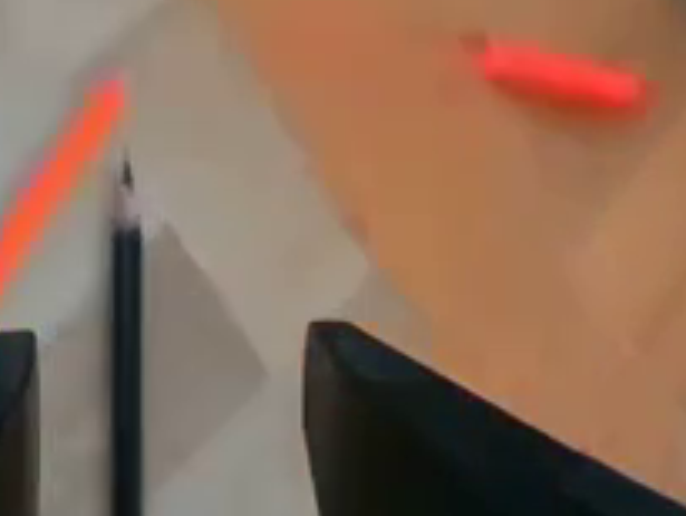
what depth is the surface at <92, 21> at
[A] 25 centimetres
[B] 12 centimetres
A

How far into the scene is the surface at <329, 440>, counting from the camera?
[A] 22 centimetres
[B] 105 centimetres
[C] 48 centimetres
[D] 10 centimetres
D

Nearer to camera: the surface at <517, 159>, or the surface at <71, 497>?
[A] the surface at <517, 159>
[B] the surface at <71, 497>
B

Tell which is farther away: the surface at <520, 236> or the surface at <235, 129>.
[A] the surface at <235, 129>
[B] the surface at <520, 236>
B

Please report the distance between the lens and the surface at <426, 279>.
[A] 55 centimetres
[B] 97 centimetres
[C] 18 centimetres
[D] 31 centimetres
D

